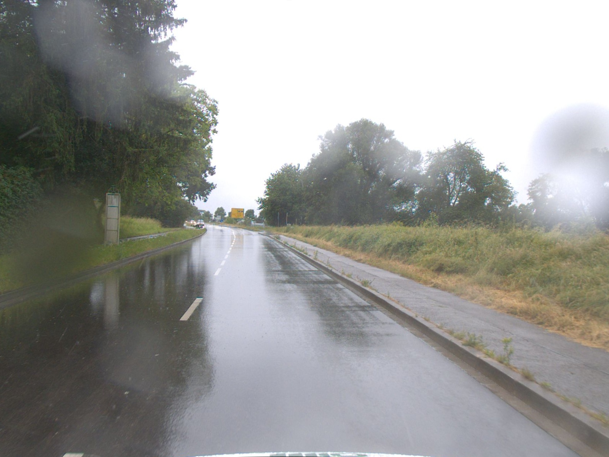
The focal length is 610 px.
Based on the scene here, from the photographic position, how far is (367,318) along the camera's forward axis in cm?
1046

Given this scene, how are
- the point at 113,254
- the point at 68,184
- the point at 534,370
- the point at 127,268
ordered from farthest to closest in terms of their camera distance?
the point at 68,184, the point at 127,268, the point at 113,254, the point at 534,370

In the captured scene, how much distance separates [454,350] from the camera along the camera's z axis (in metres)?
7.74

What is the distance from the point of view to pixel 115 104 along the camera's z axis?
25.5 m

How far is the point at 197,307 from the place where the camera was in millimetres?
11395

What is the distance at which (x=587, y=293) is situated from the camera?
34.0 feet

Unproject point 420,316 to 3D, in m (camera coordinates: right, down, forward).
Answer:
(1.85, 1.34, 9.87)

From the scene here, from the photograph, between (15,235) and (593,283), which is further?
(15,235)

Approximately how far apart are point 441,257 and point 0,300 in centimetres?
1196

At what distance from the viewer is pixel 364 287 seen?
47.6ft

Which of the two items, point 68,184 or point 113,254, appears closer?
point 113,254

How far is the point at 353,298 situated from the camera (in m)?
13.4

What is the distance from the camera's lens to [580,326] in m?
8.79

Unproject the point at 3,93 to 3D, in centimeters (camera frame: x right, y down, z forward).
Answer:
(-1182, -507, 2377)

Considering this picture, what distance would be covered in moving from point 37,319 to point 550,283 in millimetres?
20246

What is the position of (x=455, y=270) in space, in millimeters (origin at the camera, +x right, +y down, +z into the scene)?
(4291, 1139, 17570)

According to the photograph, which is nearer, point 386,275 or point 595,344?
point 595,344

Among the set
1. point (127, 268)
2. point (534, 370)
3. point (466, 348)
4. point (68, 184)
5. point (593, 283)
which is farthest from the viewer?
point (68, 184)

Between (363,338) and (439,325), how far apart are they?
120 centimetres

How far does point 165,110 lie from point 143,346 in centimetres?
2200

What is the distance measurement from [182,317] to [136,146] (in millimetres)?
20996

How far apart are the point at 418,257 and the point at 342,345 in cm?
1386

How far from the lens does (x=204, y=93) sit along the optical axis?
43217 mm
